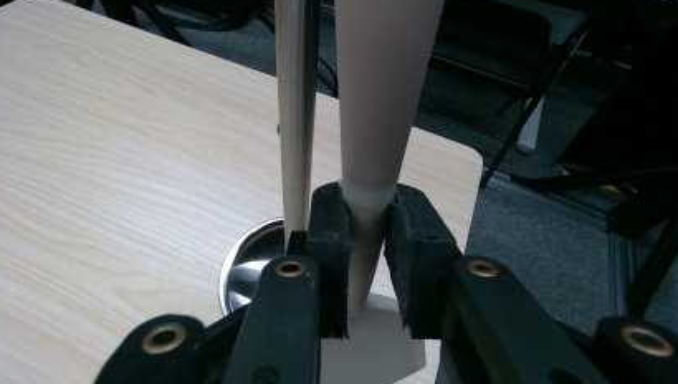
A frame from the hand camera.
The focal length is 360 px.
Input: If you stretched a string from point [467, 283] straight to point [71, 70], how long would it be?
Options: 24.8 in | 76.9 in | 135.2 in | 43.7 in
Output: 24.8 in
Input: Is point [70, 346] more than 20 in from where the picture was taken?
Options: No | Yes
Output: No
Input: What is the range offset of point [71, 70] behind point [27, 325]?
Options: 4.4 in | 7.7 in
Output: 7.7 in
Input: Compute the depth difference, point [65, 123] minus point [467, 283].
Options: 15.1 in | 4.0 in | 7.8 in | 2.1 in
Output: 15.1 in
